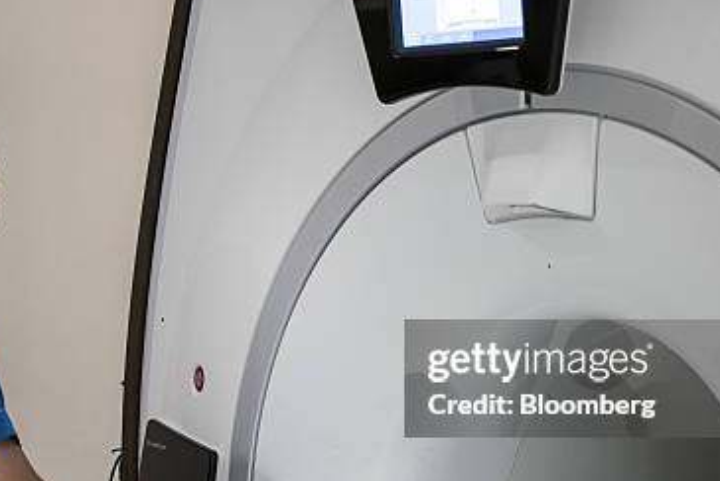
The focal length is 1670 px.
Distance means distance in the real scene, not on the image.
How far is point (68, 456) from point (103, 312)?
0.36 m

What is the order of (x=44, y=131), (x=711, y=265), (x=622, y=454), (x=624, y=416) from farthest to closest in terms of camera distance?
1. (x=44, y=131)
2. (x=622, y=454)
3. (x=624, y=416)
4. (x=711, y=265)

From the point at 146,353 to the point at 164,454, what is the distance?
0.15 meters

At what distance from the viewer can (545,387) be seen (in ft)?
6.15

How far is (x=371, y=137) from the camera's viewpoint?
1.91 m

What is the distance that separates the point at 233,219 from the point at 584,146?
0.56 metres

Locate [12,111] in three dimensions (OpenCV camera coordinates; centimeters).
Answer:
(-84, -31, 400)

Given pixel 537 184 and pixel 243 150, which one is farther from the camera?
pixel 243 150

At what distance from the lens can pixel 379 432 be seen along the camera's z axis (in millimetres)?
1937

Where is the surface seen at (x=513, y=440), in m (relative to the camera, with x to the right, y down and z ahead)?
(0.19, 0.25, 2.09)

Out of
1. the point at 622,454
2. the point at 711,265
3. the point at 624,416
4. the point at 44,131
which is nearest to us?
the point at 711,265

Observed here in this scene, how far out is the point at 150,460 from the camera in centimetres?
219

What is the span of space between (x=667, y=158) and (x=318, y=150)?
0.51 m

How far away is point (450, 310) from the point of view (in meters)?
1.85

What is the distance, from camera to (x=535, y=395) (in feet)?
6.14

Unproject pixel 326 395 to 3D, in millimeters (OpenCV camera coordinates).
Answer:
(-39, 182, 1967)

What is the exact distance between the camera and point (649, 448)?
7.39 ft

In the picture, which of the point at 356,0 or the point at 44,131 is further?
the point at 44,131

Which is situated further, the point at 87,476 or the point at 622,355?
the point at 87,476

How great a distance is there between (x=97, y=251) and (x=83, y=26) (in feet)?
1.82

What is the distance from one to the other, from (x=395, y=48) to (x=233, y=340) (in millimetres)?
472

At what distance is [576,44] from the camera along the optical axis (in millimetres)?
1691

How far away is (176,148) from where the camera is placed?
2.21 m
